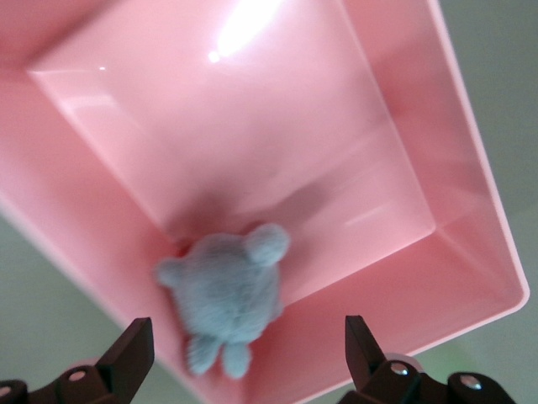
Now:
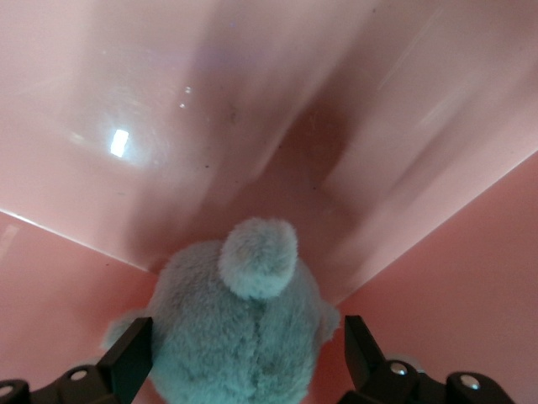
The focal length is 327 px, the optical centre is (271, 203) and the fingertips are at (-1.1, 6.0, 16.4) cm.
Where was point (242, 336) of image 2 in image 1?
[244, 282]
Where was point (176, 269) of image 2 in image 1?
[213, 240]
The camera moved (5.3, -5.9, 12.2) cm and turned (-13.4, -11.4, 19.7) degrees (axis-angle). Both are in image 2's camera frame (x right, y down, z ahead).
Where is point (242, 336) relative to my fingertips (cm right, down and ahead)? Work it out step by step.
In image 1: (244, 282)
Lens distortion: small
With the camera's turn undone = (244, 282) rotated by (13.4, 11.4, -19.7) degrees = (323, 199)
Disparity in y = 199 − 336 = -137 px
Pixels from centre = 199 − 203 = -4 px
Depth = (focal length × move down − pixels from centre × move ahead) / disparity = (327 × (-5.9) − (-4) × 12.2) / (-137) = (-1929.3 − (-48.8)) / (-137) = -1880.5 / (-137) = 13.7 cm
Right of the camera = (x − centre x) × depth / focal length = (242 − 271) × 13.7 / 327 = -1.2 cm
Down from the camera = (y − centre y) × depth / focal length = (336 − 203) × 13.7 / 327 = 5.6 cm
Offset = (right, down, depth) − fingertips = (-1.2, 5.6, 13.7) − (-1.1, 6.0, 16.4) = (-0.1, -0.4, -2.7) cm
Would the fingertips close on that exact spot? maybe
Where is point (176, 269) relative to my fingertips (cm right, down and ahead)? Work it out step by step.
In image 1: (213, 240)
Lens distortion: small
With the camera's turn undone = (213, 240) rotated by (13.4, 11.4, -19.7) degrees = (280, 171)
Disparity in x = 280 − 176 = 104 px
Pixels from centre = 280 − 271 = 9 px
Depth = (focal length × move right − pixels from centre × move ahead) / disparity = (327 × 5.3 − 9 × 12.2) / 104 = (1733.1 − 109.8) / 104 = 1623.3 / 104 = 15.6 cm
Right of the camera = (x − centre x) × depth / focal length = (176 − 271) × 15.6 / 327 = -4.5 cm
Down from the camera = (y − centre y) × depth / focal length = (269 − 203) × 15.6 / 327 = 3.1 cm
Offset = (right, down, depth) − fingertips = (-4.5, 3.1, 15.6) − (-1.1, 6.0, 16.4) = (-3.4, -2.9, -0.8) cm
Would the fingertips close on that exact spot? no
